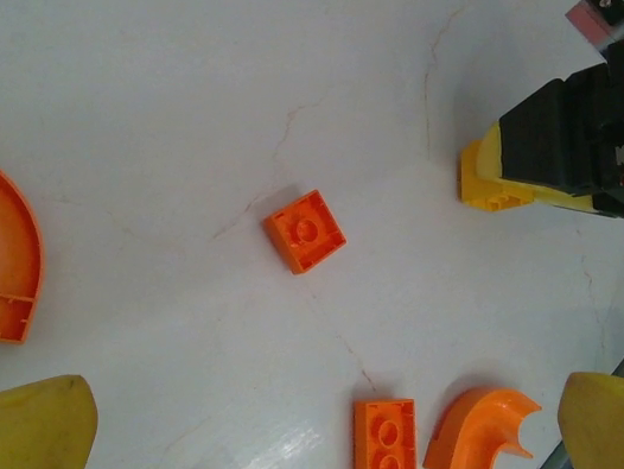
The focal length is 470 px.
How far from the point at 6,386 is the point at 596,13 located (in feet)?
1.084

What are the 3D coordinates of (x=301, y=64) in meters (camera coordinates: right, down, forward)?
(-0.006, -0.097, 0.263)

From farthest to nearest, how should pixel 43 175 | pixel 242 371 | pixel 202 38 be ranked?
pixel 202 38
pixel 242 371
pixel 43 175

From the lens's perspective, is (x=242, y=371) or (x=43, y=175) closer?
(x=43, y=175)

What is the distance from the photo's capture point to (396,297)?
268 mm

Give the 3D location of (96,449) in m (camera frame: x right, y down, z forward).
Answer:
(-0.081, 0.081, 0.177)

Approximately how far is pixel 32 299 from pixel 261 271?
9.8cm

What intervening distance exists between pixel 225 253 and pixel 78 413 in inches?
5.11

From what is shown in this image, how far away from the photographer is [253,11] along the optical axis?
0.253 meters

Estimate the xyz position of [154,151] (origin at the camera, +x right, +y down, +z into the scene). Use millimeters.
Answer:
(-71, -37, 210)

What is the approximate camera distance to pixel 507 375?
12.00 inches

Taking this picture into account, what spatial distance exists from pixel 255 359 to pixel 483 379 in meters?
0.157

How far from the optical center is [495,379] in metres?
0.298

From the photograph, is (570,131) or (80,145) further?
(570,131)

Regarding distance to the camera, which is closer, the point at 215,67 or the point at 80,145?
the point at 80,145

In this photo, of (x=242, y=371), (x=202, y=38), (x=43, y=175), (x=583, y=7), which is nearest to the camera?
(x=43, y=175)

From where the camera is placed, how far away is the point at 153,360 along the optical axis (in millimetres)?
194

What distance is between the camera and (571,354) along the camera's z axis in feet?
1.135

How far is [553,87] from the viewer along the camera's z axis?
24.3 centimetres

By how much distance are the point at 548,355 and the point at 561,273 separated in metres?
0.068

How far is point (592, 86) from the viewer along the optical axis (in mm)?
234

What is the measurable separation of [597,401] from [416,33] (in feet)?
0.975

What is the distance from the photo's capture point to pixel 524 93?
1.253ft
